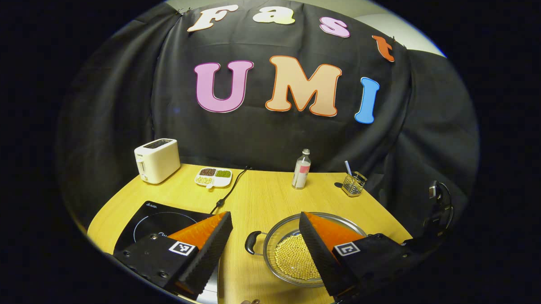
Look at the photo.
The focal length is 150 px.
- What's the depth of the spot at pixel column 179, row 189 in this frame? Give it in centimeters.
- 46.1 centimeters.
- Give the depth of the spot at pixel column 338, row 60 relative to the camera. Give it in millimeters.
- 512 millimeters.
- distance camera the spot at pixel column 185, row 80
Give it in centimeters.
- 56.6 centimeters.
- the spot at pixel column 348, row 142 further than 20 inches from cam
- Yes.
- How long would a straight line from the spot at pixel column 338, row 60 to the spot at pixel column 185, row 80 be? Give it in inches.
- 30.8 inches.
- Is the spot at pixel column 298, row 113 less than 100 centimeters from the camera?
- Yes.
